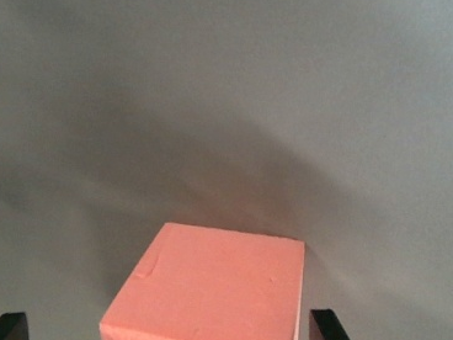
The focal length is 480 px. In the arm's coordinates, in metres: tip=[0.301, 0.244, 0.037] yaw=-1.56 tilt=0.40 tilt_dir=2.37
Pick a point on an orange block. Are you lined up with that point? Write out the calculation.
Orange block: at (206, 333)
Spot straight below the gripper: (171, 317)
Offset right in the picture ≈ 0.017 m
Offset up in the picture ≈ 0.011 m (measured parallel to the ground, though from here the point appears below the landing spot)
Picture right, in the arm's axes = (cos(yaw), sin(yaw)) = (cos(-1.56), sin(-1.56)) = (0.011, -1.000)
Picture up, in the arm's axes = (-sin(yaw), cos(yaw)) = (1.000, 0.011)
Move = offset right * picture right + offset up * picture up = 0.017 * (0.011, -1.000) + 0.011 * (1.000, 0.011) = (0.011, -0.017) m
Target = tip + move = (0.301, 0.244) + (0.011, -0.017) = (0.312, 0.227) m
Length of the move = sqrt(0.011^2 + (-0.017)^2) = 0.02025 m
Lined up (within 0.02 m)? 0.02025 >= 0.02, so no
